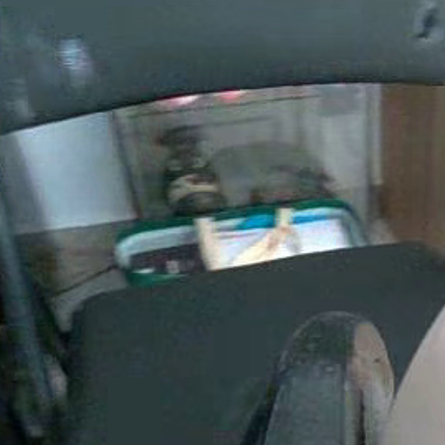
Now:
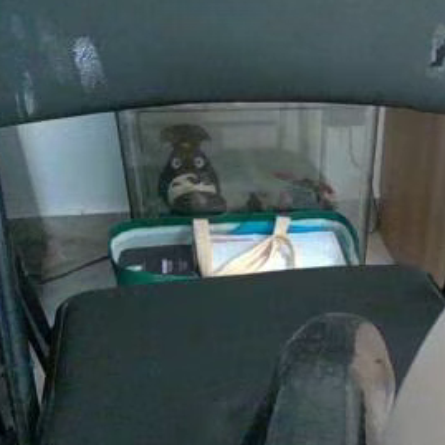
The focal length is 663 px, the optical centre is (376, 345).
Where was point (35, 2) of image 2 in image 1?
[22, 8]
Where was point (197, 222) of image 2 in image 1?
[201, 221]
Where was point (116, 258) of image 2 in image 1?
[125, 263]
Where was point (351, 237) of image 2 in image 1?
[354, 222]
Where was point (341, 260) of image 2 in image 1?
[346, 243]
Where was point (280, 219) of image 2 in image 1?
[283, 211]
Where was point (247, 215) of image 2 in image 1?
[250, 210]
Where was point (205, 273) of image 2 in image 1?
[213, 268]
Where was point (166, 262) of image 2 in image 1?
[173, 262]
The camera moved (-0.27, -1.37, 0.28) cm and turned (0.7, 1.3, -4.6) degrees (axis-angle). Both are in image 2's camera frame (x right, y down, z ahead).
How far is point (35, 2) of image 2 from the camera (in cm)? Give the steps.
In image 1: (22, 8)
Lens distortion: too large to triangulate
Depth by eye ~ 49.0 cm
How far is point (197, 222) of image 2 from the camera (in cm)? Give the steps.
In image 1: (201, 221)
Lens distortion: small
Corrected for the turn = (201, 221) rotated by (-0.7, -1.3, 4.6) degrees = (196, 214)
Parallax in y = 214 - 222 = -8 px, too small to triangulate
Depth by eye ~ 104.2 cm
